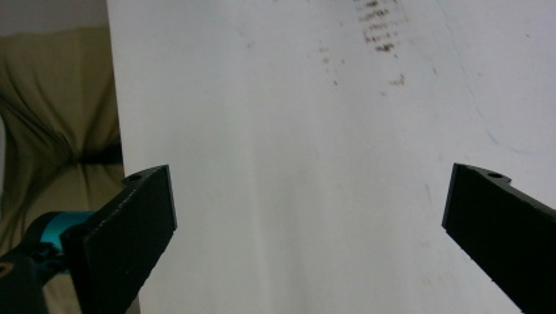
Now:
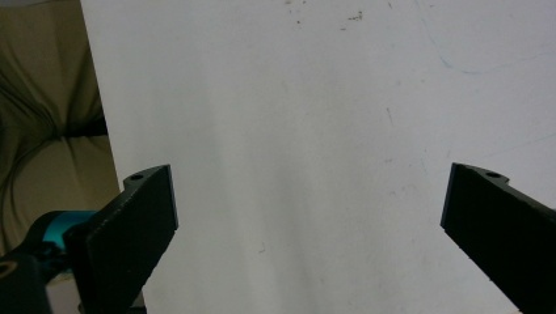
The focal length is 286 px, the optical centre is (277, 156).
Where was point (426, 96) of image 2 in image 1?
hidden
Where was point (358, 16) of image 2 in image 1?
[400, 80]
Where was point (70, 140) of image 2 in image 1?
[85, 167]
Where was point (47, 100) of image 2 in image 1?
[66, 127]
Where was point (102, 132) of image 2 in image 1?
[117, 157]
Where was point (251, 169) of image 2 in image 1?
[274, 243]
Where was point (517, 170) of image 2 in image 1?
out of view
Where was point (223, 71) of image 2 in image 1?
[251, 131]
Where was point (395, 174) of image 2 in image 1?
[431, 261]
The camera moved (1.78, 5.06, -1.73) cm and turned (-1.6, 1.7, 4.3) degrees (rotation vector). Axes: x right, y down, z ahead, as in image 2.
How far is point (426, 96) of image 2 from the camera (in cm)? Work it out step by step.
In image 1: hidden, so can't triangulate
Depth by eye ≈ 25.2 cm
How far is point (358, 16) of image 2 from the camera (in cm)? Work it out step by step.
In image 1: (400, 80)
Lens distortion: small
Corrected for the turn = (400, 80) rotated by (1.6, -1.7, -4.3) degrees = (385, 64)
Disparity in y = 64 - 16 = 48 px
Pixels from centre = 64 - 156 = -92 px
Depth = (focal length * move down - pixels from centre * move ahead) / disparity = (286 * 5.06 - (-92) * (-1.73)) / 48 = (1447.16 - 159.16) / 48 = 1288 / 48 = 26.8 cm
